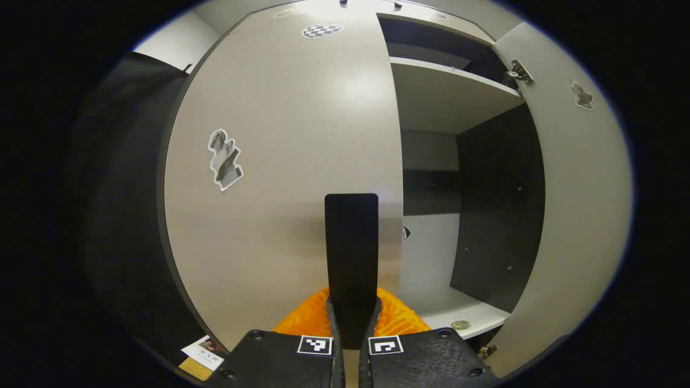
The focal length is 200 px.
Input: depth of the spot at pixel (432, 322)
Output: around 23.9 cm
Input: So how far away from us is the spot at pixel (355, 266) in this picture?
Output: around 10.0 cm
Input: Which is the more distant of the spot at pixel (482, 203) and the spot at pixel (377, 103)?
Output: the spot at pixel (482, 203)
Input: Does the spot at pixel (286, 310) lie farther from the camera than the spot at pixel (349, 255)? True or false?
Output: true
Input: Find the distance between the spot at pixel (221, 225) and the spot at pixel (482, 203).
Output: around 44.5 cm
